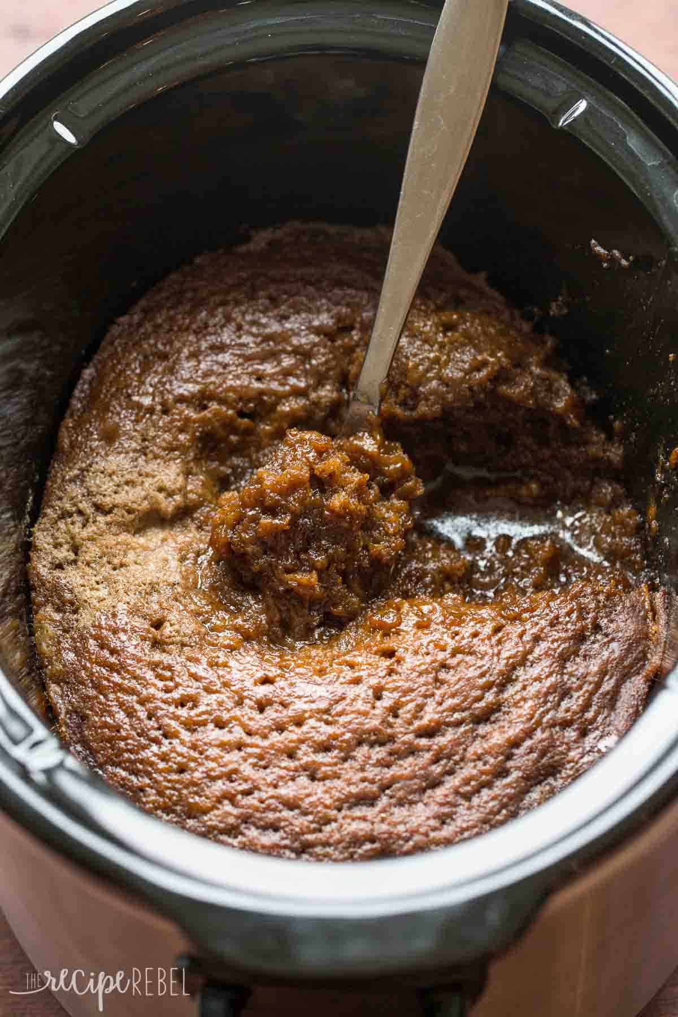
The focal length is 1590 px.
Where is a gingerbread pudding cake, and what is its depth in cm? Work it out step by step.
Pixel: (339, 559)
Opposite edges: (96, 360), (594, 762)
Size in the image = √((594 − 96)² + (762 − 360)²) = 640 px
Physical size ≈ 21.0 cm
Depth = focal length × physical size ÷ size in the image = 1590 × 21.0 ÷ 640 = 52.2 cm
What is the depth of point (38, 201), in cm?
50.6
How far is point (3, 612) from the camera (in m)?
0.506
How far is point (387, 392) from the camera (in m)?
0.557
